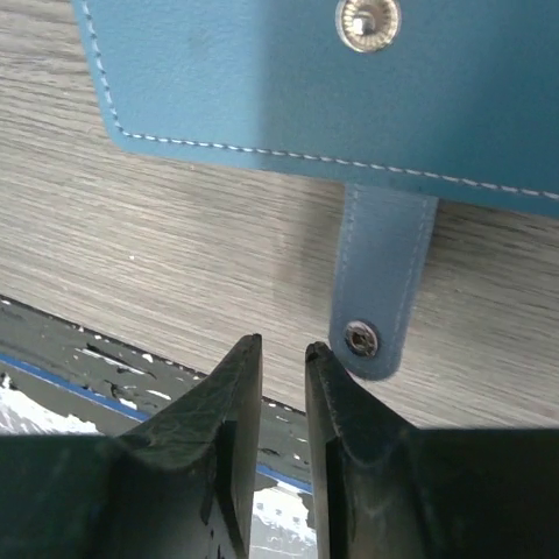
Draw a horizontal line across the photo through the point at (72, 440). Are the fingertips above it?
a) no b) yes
b
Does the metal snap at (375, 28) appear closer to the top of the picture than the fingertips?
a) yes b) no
a
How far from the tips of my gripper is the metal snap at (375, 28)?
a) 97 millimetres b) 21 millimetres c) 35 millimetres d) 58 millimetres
a
